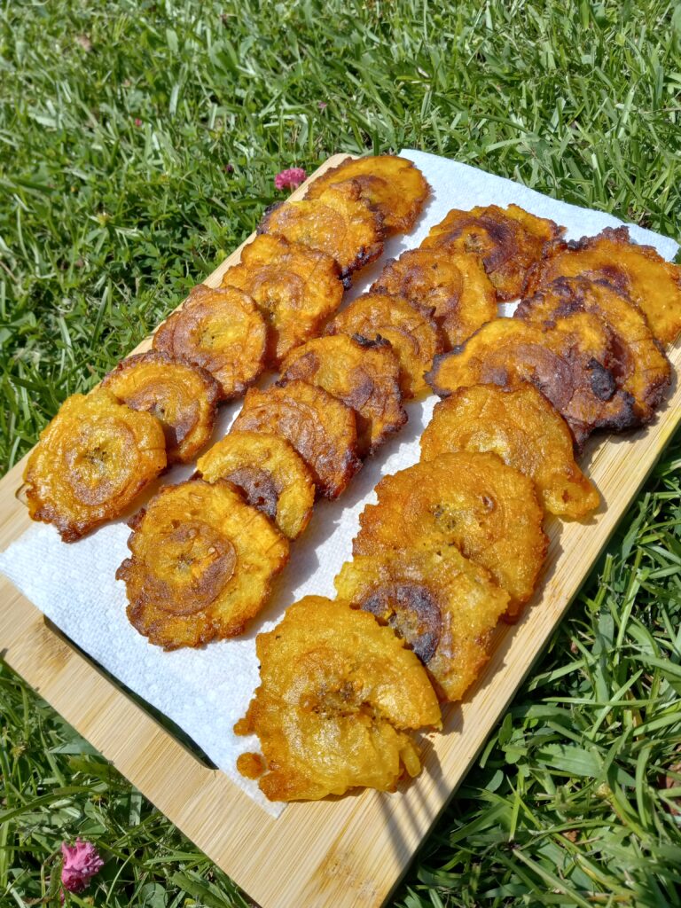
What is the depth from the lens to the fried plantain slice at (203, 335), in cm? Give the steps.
Opposite edges: (178, 307), (263, 370)
Real span across the view: about 4.7 cm
Span in the image = sqrt((263 - 178)^2 + (370 - 307)^2) = 106 px
Focal length: about 710 px
Distance = focal length * real span / span in the image = 710 * 4.7 / 106 = 31.5 cm
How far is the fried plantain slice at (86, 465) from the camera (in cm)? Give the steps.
Opposite edges: (148, 413), (58, 534)
Real span across the view: about 6.2 cm
Span in the image = sqrt((148 - 58)^2 + (534 - 413)^2) = 151 px
Distance = focal length * real span / span in the image = 710 * 6.2 / 151 = 29.2 cm
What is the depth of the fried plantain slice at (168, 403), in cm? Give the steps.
Opposite edges: (124, 360), (202, 450)
Real span across the view: about 5.1 cm
Span in the image = sqrt((202 - 124)^2 + (450 - 360)^2) = 119 px
Distance = focal length * real span / span in the image = 710 * 5.1 / 119 = 30.4 cm
